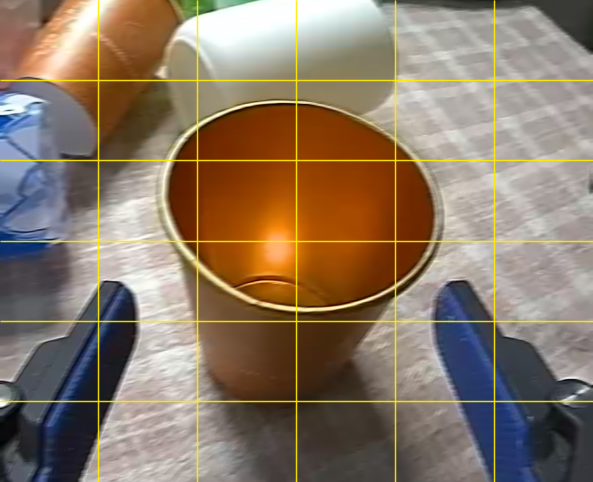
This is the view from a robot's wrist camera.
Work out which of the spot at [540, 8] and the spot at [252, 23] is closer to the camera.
the spot at [252, 23]
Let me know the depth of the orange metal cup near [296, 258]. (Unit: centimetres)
19.1 cm
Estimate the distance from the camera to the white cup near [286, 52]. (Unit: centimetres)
21.6 cm
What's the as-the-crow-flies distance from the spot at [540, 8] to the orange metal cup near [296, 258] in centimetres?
56.4 cm
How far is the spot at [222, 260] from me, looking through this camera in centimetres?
18.0 cm
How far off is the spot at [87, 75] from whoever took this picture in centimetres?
21.0 cm
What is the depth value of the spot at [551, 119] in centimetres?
32.7 cm
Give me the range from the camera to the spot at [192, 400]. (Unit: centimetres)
17.8 cm
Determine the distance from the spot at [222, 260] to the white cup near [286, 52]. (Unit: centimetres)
9.6 cm
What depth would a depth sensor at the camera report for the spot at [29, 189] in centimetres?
16.5 cm
